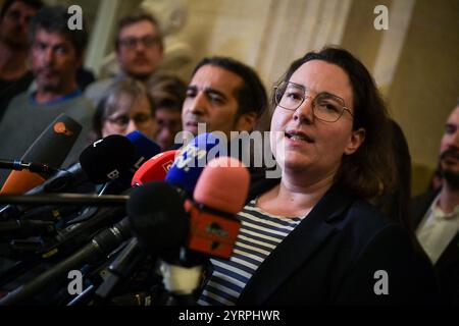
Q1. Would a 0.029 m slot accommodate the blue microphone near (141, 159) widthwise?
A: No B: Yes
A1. A: No

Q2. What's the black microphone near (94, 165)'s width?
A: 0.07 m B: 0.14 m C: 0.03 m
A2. A: 0.07 m

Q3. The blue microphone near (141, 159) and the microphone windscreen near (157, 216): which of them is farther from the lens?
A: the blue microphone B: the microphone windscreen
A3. A: the blue microphone

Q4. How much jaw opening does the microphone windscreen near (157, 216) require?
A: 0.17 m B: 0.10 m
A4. B: 0.10 m

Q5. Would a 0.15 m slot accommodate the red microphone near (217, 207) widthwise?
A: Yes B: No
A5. A: Yes

